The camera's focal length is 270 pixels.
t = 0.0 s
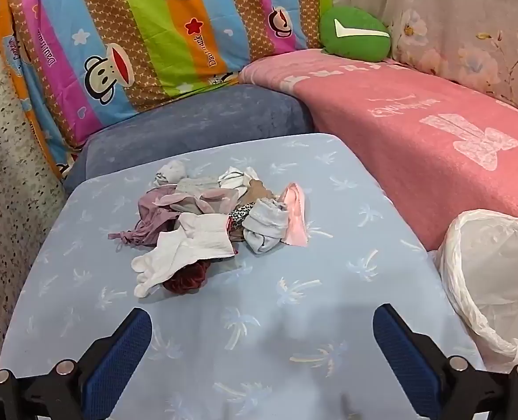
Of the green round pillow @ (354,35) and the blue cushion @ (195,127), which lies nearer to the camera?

the blue cushion

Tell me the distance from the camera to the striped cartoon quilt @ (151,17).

71.0 cm

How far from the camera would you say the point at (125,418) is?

19.3 cm

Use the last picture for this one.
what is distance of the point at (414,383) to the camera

6.2 cm

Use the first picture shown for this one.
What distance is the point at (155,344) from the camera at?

26.3 cm

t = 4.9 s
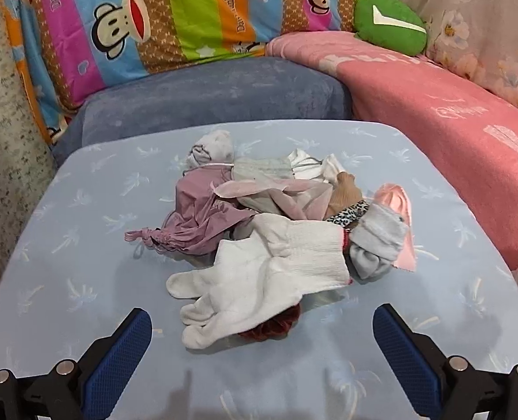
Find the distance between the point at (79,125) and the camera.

66.3 cm

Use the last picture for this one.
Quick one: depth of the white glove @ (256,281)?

19.7 cm

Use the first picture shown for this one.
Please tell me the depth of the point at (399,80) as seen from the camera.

77.7 cm

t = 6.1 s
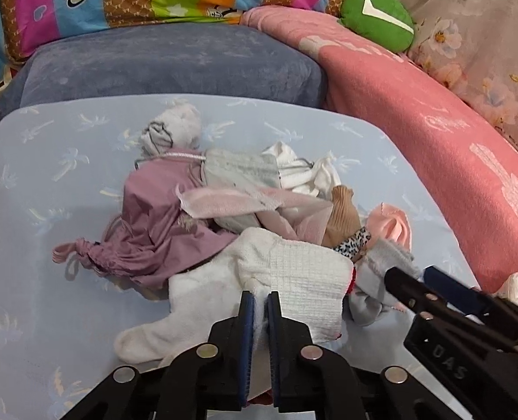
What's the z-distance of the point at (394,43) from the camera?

89.4 cm

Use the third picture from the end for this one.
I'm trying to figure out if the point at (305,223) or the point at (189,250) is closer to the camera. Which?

the point at (189,250)

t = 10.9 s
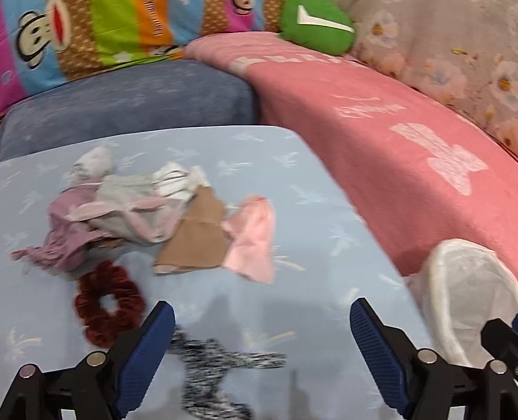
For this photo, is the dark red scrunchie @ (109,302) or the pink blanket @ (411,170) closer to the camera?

the dark red scrunchie

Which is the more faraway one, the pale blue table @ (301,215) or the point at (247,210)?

the pale blue table @ (301,215)

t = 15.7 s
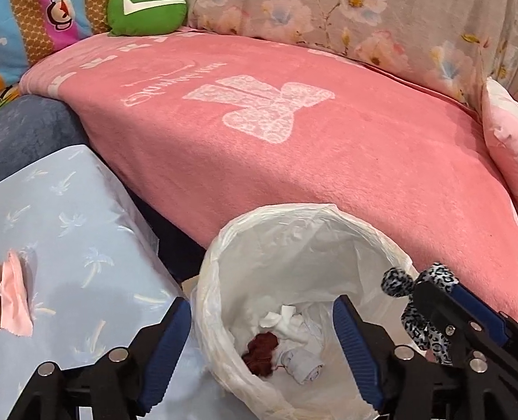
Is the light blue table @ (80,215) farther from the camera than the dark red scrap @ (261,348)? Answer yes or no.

no

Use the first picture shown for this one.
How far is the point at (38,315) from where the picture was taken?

29.8 cm

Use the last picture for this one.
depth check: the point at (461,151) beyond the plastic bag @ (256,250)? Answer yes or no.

yes

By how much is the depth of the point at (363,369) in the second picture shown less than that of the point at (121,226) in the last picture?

11.9 cm

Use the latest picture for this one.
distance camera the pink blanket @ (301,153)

36.0 cm

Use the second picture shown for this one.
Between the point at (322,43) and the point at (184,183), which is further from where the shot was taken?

the point at (322,43)

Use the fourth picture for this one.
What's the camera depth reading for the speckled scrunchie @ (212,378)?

18.9 cm

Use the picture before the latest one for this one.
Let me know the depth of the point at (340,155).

53.8 cm

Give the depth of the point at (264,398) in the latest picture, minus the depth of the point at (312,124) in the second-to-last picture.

-40.8 cm

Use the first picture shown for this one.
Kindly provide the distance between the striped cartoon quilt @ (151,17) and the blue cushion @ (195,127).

47.6 cm

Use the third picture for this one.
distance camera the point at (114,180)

23.4 cm

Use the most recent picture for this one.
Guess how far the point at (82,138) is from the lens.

63.0 cm

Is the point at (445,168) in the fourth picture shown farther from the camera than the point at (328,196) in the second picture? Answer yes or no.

yes

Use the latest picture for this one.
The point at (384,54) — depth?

69.5 cm

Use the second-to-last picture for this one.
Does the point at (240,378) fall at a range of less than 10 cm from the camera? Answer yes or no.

no

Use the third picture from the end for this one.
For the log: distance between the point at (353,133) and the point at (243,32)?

56.1 cm

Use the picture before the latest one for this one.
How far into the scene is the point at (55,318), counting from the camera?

19.6 cm

